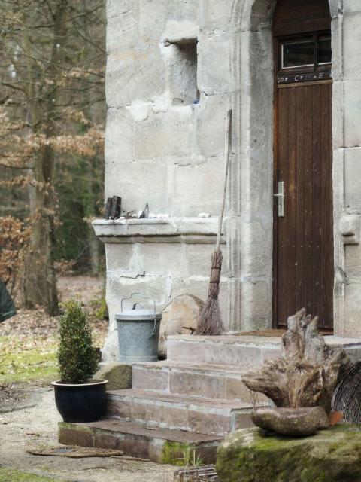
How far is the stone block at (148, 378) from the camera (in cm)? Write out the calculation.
Edge pixels: (132, 375), (169, 375)
Physical span ≈ 27.9 cm
Span in pixels = 169 − 132 = 37 px
Focal length ≈ 1670 px
Depth = focal length × physical span ÷ span in pixels = 1670 × 27.9 ÷ 37 = 1259.3 cm
